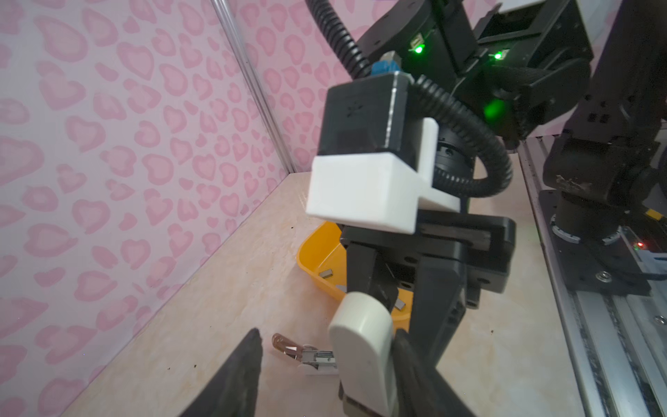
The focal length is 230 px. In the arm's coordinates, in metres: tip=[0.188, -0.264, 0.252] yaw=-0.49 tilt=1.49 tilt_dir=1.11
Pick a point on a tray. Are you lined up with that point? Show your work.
Tray: at (313, 253)
Where the gripper would land, going straight down: (332, 360)
Gap right in the image ~ -0.086 m
Gap up in the image ~ 0.294 m
Image right, in the arm's axes = (cos(yaw), sin(yaw)) = (cos(-0.49), sin(-0.49)) = (0.882, -0.471)
Image up, in the arm's axes = (-sin(yaw), cos(yaw)) = (0.471, 0.882)
Move = gap right * image right + gap up * image up = -0.086 * (0.882, -0.471) + 0.294 * (0.471, 0.882) = (0.063, 0.300) m
New position = tip + move = (0.188, -0.264) + (0.063, 0.300) = (0.251, 0.036) m
Length of the move = sqrt(0.063**2 + 0.300**2) = 0.307 m
Lined up (within 0.02 m)? 0.307 >= 0.02, so no
